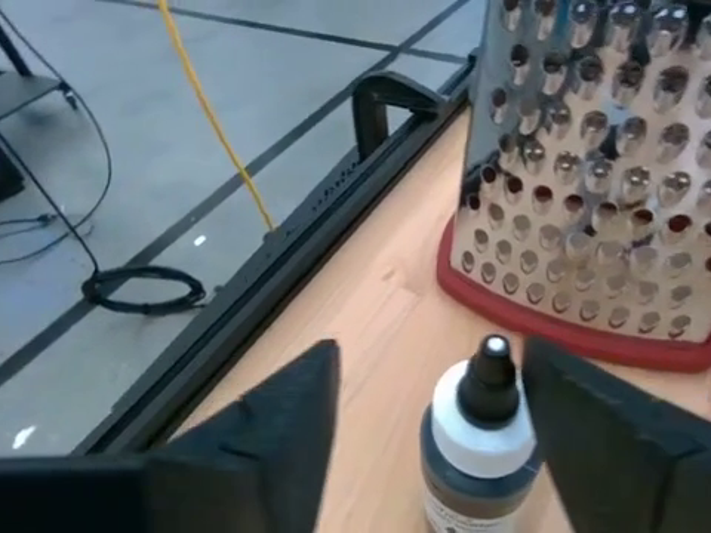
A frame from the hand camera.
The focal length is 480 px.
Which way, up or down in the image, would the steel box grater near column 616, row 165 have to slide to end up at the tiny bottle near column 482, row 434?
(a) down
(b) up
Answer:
(a) down
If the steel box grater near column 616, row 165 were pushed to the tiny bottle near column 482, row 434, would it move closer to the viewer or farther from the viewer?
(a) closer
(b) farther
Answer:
(a) closer
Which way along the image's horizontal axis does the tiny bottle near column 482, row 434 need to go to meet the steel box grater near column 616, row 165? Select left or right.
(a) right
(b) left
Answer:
(a) right
